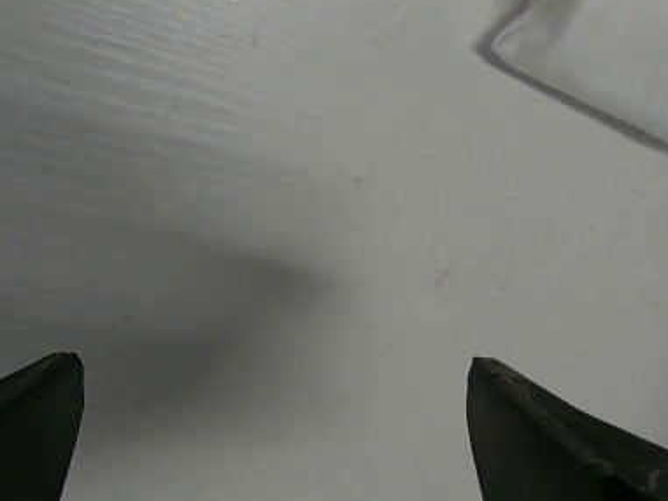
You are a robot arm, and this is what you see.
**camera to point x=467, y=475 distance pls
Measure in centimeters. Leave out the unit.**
27.4

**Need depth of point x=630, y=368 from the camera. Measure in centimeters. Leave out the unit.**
28.2

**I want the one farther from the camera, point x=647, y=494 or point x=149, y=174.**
point x=149, y=174

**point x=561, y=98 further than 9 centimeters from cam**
yes

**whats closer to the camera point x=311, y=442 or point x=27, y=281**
point x=27, y=281

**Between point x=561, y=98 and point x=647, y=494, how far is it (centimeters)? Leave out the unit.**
15.3

